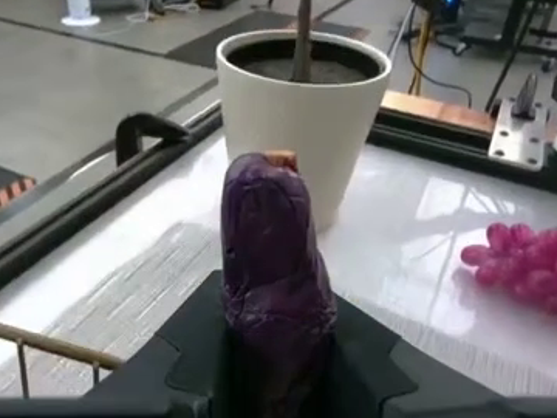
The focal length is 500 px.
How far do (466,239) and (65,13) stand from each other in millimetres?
4048

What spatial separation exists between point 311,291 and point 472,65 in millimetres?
3708

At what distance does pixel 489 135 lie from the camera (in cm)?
57.3

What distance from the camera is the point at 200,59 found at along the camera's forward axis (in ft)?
10.118

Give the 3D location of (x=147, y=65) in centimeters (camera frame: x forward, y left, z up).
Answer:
(293.2, 78.8, 85.9)

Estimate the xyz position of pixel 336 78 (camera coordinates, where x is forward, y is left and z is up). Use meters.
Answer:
(0.396, -0.043, 0.101)

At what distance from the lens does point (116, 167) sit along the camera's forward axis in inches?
17.96

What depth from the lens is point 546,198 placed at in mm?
500

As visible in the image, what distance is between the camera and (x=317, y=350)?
0.079 metres

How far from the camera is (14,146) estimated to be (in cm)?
207.5

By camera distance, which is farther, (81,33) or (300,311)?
(81,33)

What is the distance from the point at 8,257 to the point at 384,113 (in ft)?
1.424

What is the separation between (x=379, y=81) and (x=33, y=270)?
283 millimetres

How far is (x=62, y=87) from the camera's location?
8.524ft

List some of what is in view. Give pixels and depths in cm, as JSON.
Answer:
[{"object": "dark purple eggplant", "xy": [276, 271], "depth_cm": 8.1}]

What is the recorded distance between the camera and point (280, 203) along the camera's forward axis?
0.264 feet

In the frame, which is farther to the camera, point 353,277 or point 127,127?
point 127,127

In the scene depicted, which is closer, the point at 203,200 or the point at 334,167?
the point at 334,167
